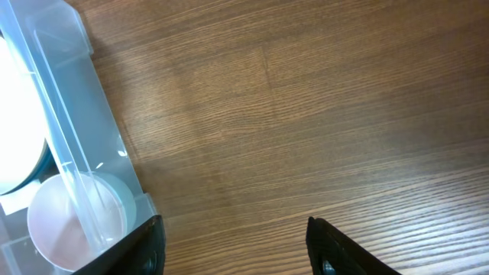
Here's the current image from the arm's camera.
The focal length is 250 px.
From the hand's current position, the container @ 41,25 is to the left.
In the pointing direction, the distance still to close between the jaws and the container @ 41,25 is 0.19 m.
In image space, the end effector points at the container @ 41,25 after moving up.
